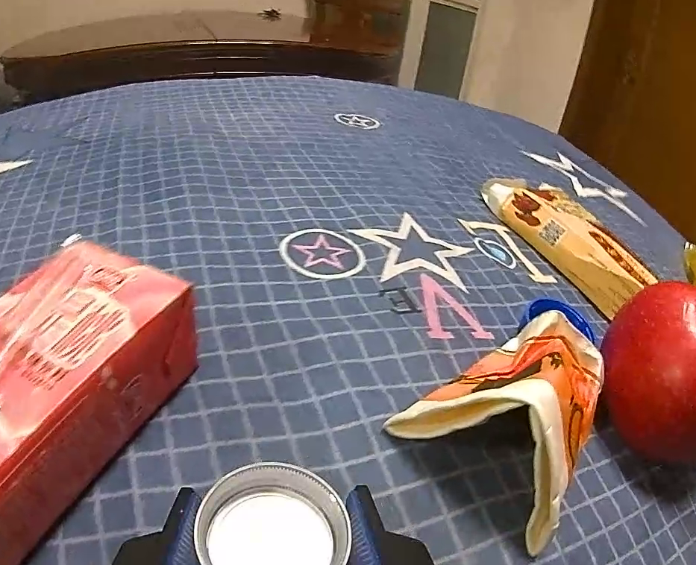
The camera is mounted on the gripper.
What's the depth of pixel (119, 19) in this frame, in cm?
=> 124.8
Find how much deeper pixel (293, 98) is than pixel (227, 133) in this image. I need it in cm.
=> 10.3
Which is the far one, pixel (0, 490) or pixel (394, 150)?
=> pixel (394, 150)
